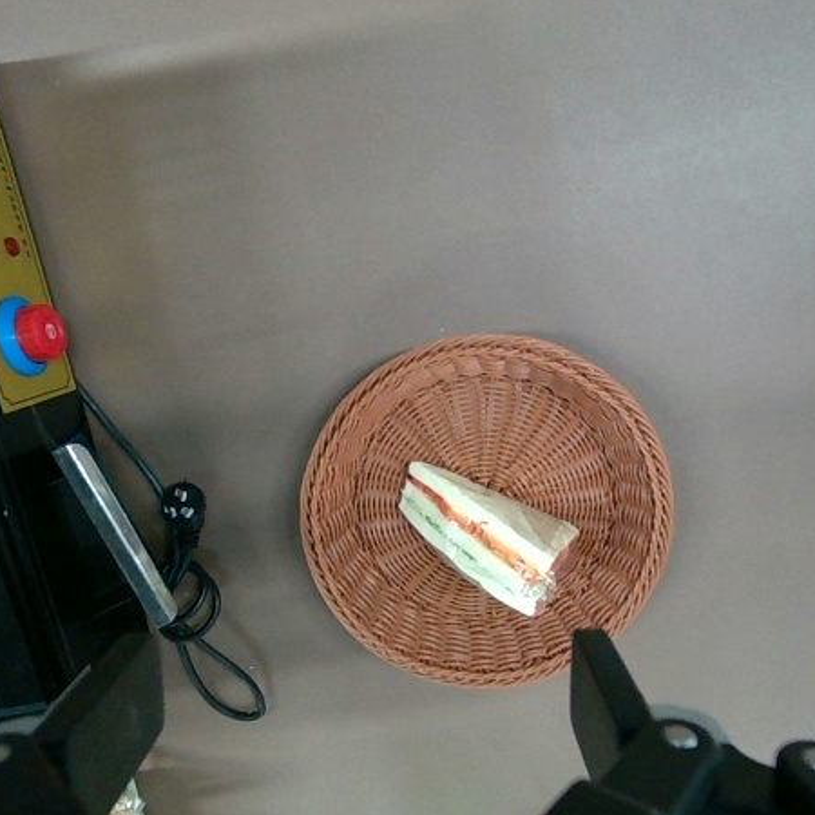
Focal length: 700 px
### Which of the basket seen at <417, 634> or the sandwich would need the larger backdrop to be photographed in full?
the basket

### Scanned at equal distance, which of the basket seen at <417, 634> or the sandwich would fill fewer pixels of a time-of-flight sensor's image?
the sandwich

